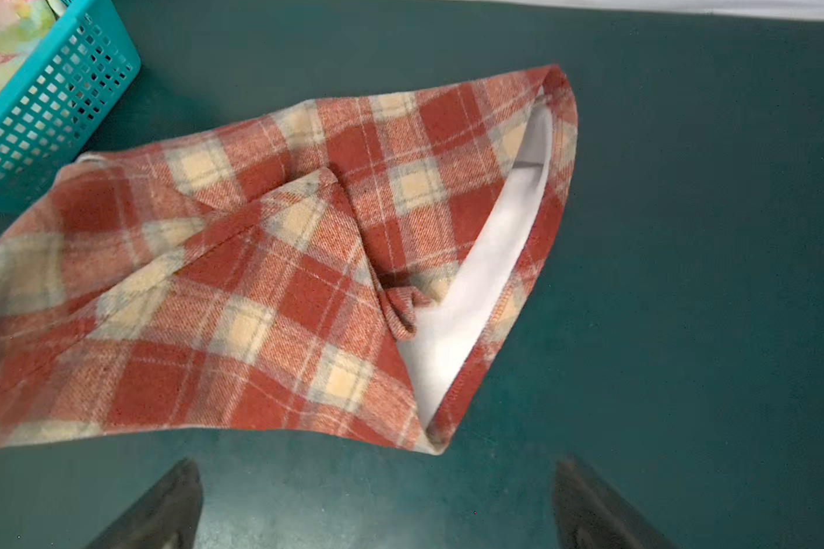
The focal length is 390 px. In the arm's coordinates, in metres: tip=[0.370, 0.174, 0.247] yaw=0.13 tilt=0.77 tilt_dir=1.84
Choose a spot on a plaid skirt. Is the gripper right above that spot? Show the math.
Plaid skirt: pixel (261, 293)
Spot straight below the gripper: (404, 415)
Gap right in the image ≈ -0.115 m
Gap up in the image ≈ 0.091 m
Image right, in the arm's axes = (cos(yaw), sin(yaw)) = (cos(0.13), sin(0.13)) = (0.992, 0.130)
Image up, in the arm's axes = (-sin(yaw), cos(yaw)) = (-0.130, 0.992)
Move = gap right × image right + gap up × image up = -0.115 × (0.992, 0.130) + 0.091 × (-0.130, 0.992) = (-0.126, 0.075) m
Goal = tip + move = (0.370, 0.174) + (-0.126, 0.075) = (0.244, 0.249) m
Distance to move = √((-0.126)² + 0.075²) = 0.147 m
Lined up (within 0.02 m)? 0.147 ≥ 0.02, so no
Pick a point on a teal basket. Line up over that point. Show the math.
Teal basket: pixel (60, 100)
Spot straight below the gripper: (404, 415)
Gap right in the image ≈ -0.304 m
Gap up in the image ≈ 0.257 m
Image right, in the arm's axes = (cos(yaw), sin(yaw)) = (cos(0.13), sin(0.13)) = (0.992, 0.130)
Image up, in the arm's axes = (-sin(yaw), cos(yaw)) = (-0.130, 0.992)
Move = gap right × image right + gap up × image up = -0.304 × (0.992, 0.130) + 0.257 × (-0.130, 0.992) = (-0.335, 0.215) m
Goal = tip + move = (0.370, 0.174) + (-0.335, 0.215) = (0.035, 0.389) m
Distance to move = √((-0.335)² + 0.215²) = 0.398 m
Already lined up (within 0.02 m)? 0.398 ≥ 0.02, so no
